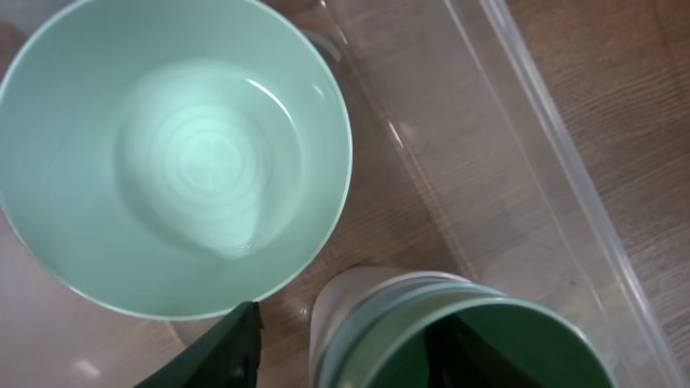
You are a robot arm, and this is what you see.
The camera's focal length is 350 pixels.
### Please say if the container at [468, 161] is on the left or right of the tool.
right

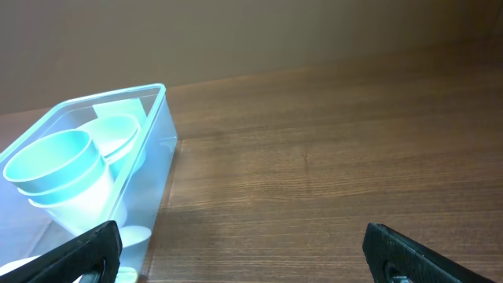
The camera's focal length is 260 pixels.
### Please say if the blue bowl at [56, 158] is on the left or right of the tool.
left

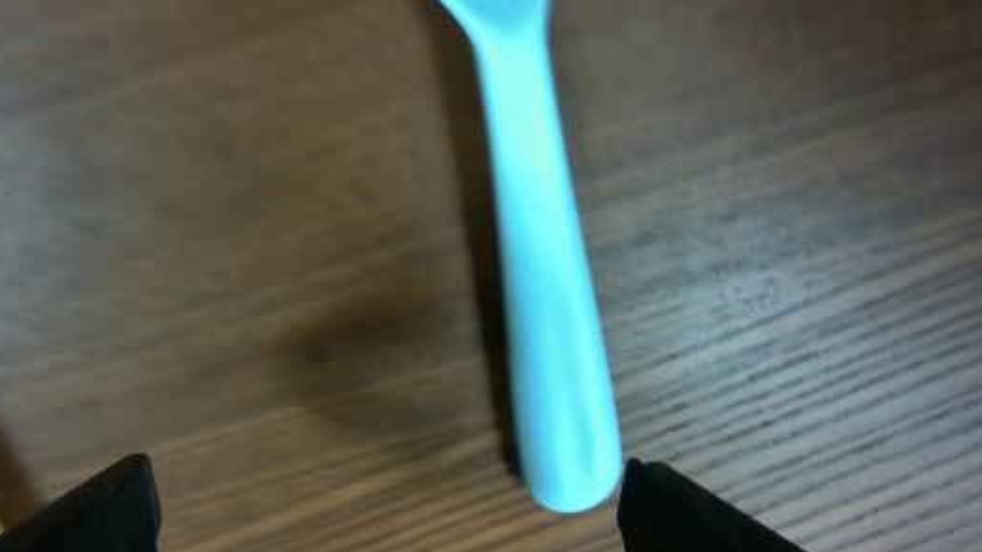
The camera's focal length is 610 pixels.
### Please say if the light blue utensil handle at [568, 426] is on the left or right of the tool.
right

